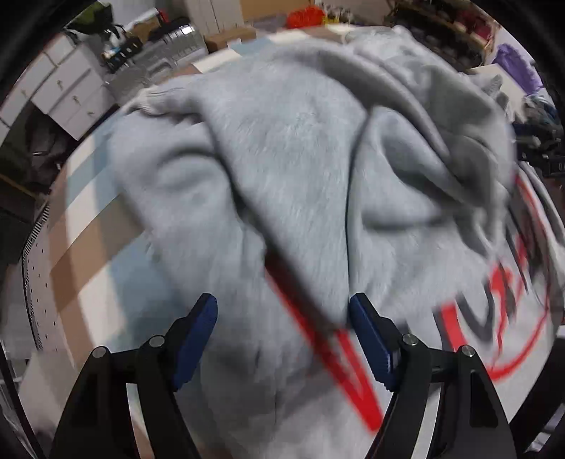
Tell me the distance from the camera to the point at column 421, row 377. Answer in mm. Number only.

49

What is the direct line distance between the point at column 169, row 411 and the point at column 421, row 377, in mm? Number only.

79

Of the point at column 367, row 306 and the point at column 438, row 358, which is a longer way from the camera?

point at column 367, row 306

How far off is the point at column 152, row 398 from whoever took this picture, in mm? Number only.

42

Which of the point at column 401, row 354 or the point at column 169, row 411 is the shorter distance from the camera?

point at column 169, row 411

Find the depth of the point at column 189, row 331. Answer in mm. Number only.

75

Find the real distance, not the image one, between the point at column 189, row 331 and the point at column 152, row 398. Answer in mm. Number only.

34

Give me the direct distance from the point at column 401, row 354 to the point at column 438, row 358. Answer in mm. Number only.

17

